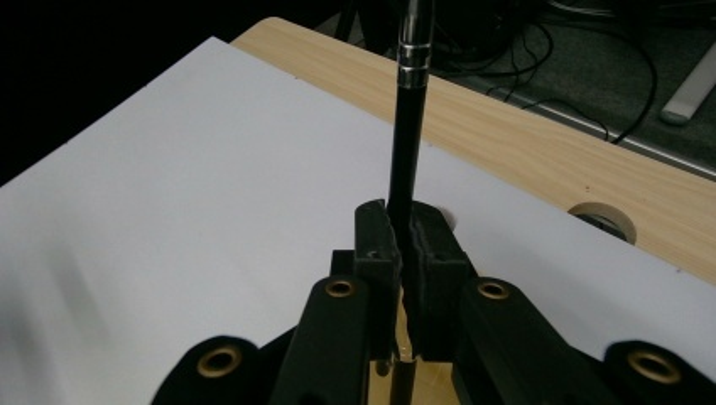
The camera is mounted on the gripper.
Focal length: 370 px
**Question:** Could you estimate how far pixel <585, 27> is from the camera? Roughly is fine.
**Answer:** Pixel <585, 27> sits about 141 cm away.

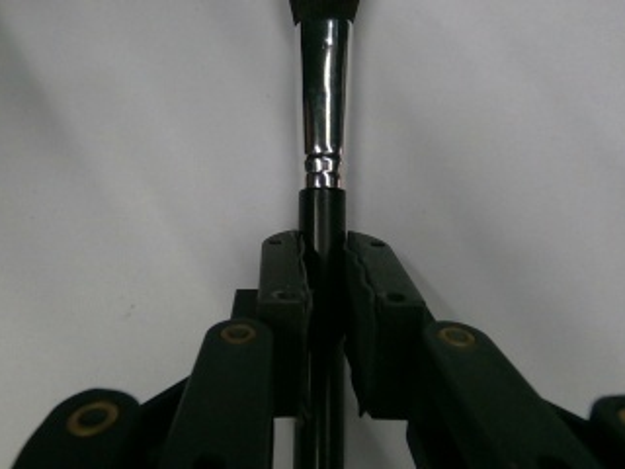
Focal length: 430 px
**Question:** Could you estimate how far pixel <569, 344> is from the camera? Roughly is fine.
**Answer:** Pixel <569, 344> sits about 12 cm away.

